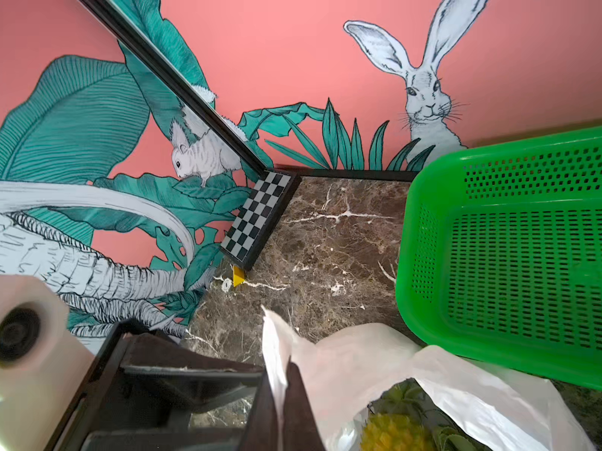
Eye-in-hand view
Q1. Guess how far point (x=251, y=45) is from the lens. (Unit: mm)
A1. About 465 millimeters from the camera.

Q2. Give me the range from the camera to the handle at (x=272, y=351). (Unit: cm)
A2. Maybe 9.2 centimeters.

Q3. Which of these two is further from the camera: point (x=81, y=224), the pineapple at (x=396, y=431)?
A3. Farther: point (x=81, y=224)

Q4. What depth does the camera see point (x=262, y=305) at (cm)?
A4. It's about 59.5 centimeters away.

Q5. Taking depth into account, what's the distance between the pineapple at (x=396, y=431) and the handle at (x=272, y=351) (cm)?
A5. I get 30.1 centimeters.

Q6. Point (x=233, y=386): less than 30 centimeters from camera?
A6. Yep.

